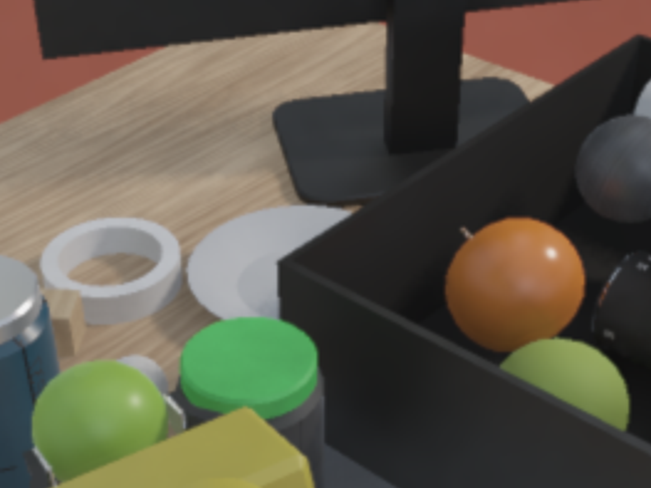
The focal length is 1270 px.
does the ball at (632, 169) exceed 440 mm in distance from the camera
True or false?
True.

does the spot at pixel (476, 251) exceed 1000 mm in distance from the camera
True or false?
False.

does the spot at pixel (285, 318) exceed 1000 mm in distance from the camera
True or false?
False.

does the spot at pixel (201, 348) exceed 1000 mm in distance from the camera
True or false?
False.

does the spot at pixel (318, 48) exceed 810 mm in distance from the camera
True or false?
True.

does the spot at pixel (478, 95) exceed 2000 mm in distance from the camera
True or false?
False.

